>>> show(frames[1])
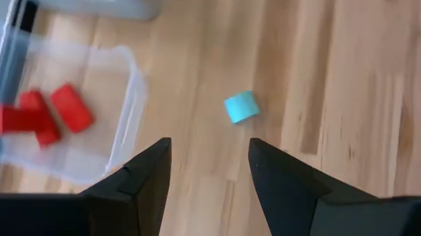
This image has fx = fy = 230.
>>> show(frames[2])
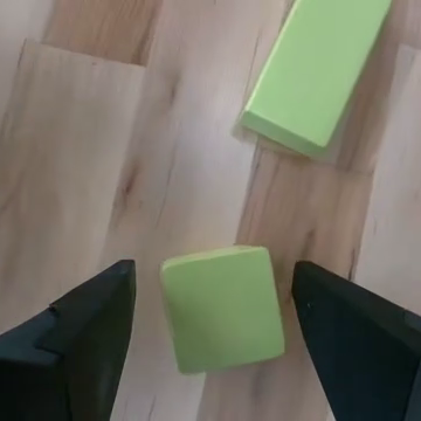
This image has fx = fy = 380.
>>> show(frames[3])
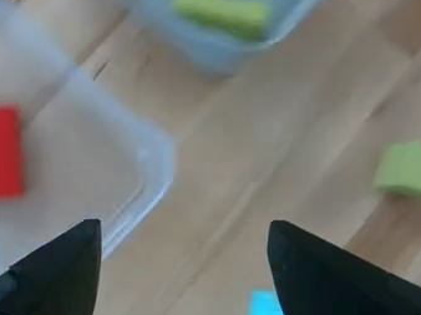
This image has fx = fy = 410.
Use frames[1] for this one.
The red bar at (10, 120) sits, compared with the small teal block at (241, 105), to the left in the photo.
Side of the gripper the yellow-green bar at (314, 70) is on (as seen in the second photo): right
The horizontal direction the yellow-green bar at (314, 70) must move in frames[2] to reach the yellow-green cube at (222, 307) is left.
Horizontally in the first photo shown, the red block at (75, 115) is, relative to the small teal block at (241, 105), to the left.
